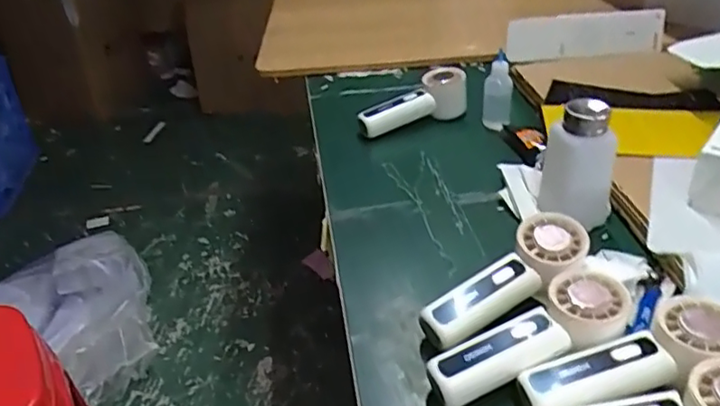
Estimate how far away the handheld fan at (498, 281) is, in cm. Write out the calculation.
Opposite edges: (426, 338), (577, 221)
True size ~ 15.8 cm
Apparent size = sqrt((577 - 426)**2 + (338 - 221)**2) = 191 px
Focal length ~ 600 px
Distance from the camera = focal length * true size / apparent size = 600 * 15.8 / 191 = 49.6 cm
